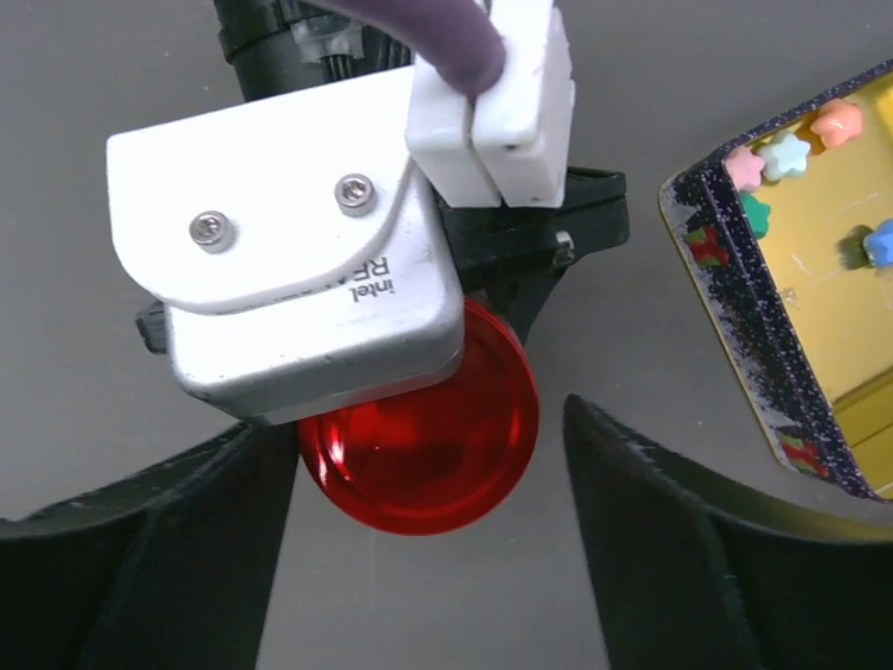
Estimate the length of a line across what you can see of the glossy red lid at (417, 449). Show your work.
Real size ≈ 6.0 cm
Edges: (339, 506), (528, 369)
Apparent size = √((528 - 339)² + (506 - 369)²) = 233 px
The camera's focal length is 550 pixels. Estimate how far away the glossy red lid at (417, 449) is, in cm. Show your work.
Depth = focal length × real size / apparent size = 550 × 6.0 / 233 = 14.2 cm
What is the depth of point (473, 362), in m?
0.14
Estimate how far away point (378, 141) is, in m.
0.07
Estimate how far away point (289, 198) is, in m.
0.07
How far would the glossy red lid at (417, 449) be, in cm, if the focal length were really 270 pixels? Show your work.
Depth = focal length × real size / apparent size = 270 × 6.0 / 233 = 7.0 cm
